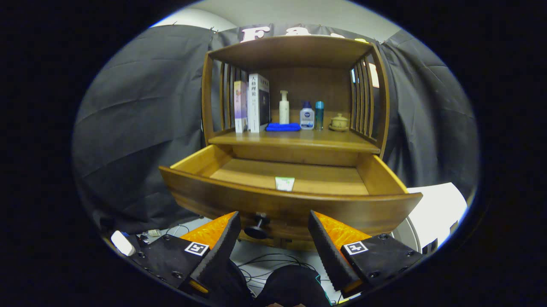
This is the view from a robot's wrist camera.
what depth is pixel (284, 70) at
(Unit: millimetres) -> About 572 millimetres.
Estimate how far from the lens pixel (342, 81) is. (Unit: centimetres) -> 52.6 centimetres from the camera.
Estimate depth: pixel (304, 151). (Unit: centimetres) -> Approximately 47.6 centimetres.
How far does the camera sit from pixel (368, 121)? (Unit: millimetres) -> I'd say 395 millimetres.
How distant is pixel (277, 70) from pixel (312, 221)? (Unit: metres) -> 0.749 metres
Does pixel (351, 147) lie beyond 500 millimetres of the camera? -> Nope
